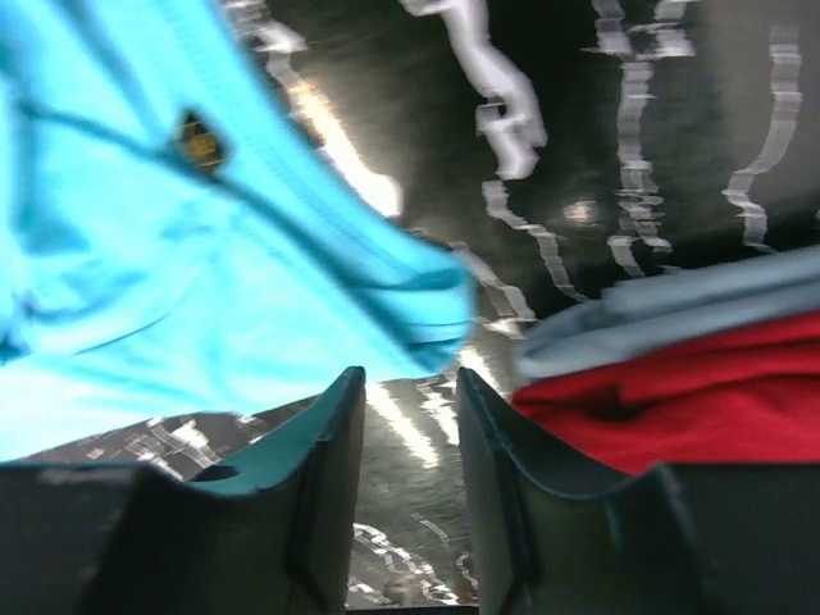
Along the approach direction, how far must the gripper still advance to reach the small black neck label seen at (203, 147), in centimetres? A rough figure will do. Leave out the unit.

5

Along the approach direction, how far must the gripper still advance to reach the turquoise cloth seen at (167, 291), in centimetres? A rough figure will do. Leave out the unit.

4

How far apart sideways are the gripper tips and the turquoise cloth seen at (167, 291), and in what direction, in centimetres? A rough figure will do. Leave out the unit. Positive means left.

+9

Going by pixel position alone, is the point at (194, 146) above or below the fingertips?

above

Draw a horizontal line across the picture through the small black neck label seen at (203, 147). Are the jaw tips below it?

yes

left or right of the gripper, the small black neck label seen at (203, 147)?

left

